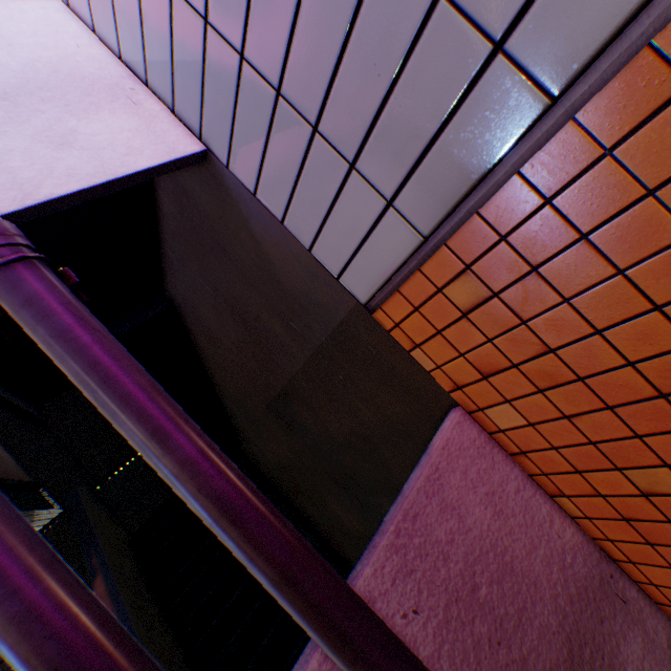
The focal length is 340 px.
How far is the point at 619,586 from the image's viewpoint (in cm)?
219

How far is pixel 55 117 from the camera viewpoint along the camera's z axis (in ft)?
6.66

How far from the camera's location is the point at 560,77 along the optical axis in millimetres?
1088

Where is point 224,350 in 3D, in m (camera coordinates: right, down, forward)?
(-1.54, 0.21, 4.67)

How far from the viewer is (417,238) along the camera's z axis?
5.77 feet

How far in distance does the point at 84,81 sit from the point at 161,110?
0.47m

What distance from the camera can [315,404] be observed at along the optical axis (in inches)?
150

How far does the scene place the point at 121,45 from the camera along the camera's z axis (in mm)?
2326

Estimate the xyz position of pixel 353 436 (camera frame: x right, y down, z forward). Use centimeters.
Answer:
(20, 111, 367)

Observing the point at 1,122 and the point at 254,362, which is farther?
the point at 254,362

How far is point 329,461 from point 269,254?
3136mm

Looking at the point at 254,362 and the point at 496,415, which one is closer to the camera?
the point at 496,415

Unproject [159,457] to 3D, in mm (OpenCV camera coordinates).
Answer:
(-615, 428, 1176)

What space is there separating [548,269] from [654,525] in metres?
1.66

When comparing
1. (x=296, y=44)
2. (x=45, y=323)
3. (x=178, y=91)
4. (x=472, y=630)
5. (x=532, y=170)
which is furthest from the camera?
(x=178, y=91)

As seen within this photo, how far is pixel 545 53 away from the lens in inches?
42.4

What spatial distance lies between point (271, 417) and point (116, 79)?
418 centimetres

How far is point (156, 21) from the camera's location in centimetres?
200

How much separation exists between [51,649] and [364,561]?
1.25m

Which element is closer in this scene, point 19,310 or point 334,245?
point 19,310

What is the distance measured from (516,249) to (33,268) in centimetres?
195

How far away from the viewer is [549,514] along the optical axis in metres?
2.21

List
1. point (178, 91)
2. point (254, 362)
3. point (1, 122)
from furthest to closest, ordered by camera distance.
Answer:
point (254, 362)
point (178, 91)
point (1, 122)
